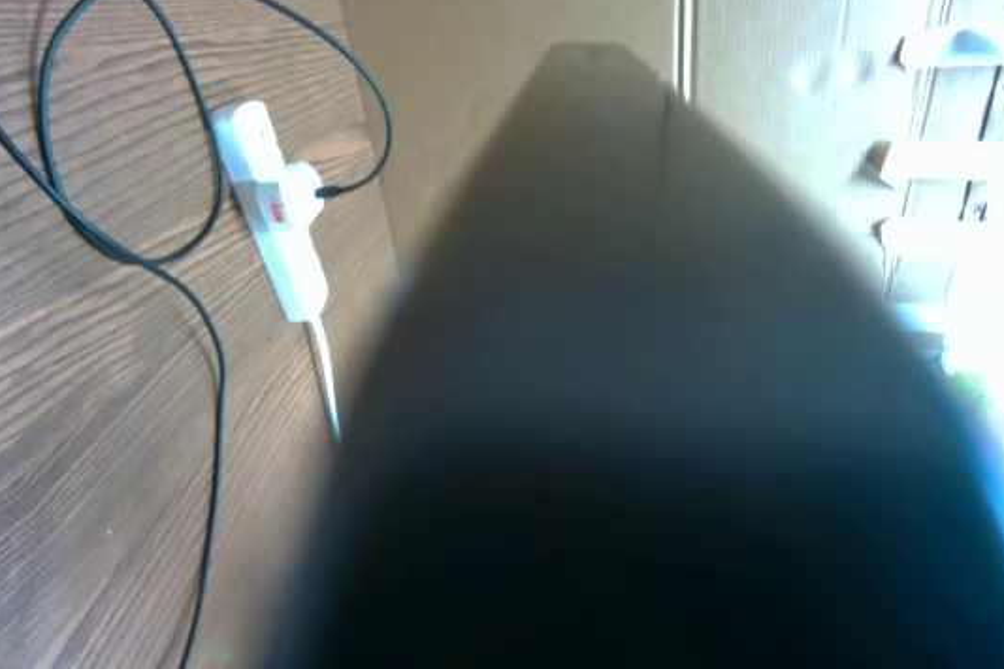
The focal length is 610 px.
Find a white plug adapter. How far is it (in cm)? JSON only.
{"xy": [277, 187], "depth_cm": 51.3}
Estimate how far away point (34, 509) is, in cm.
32.7
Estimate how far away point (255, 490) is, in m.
0.532
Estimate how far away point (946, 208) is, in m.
0.858
